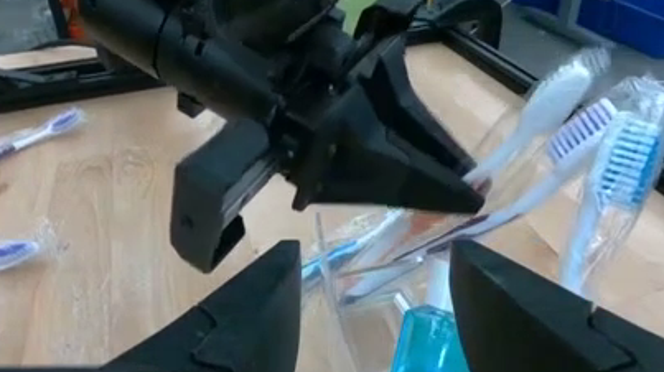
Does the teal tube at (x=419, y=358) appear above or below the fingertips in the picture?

below

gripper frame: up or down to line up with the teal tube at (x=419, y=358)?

down

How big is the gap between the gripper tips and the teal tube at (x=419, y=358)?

approx. 13.3 cm

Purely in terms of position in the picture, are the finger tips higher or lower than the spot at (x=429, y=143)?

lower

